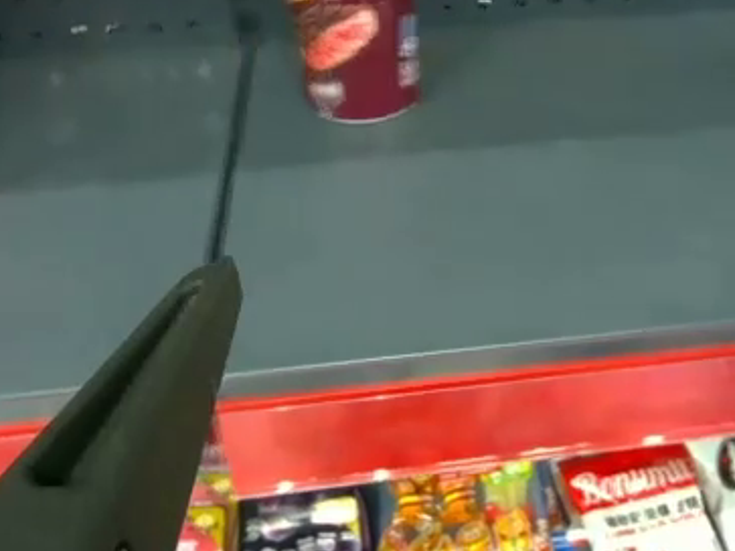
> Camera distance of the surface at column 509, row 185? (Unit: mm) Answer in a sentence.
The distance from the camera to the surface at column 509, row 185 is 326 mm.
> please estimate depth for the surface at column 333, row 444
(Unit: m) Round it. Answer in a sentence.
Looking through the camera, the surface at column 333, row 444 is about 0.25 m away.
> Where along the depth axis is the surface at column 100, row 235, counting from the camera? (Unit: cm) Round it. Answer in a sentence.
Seen from the camera, the surface at column 100, row 235 lies at a depth of 33 cm.
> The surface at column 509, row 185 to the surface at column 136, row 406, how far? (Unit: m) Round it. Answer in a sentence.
The vector from the surface at column 509, row 185 to the surface at column 136, row 406 has a length of 0.26 m.
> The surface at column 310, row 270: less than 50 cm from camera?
yes
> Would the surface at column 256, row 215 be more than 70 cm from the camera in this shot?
no
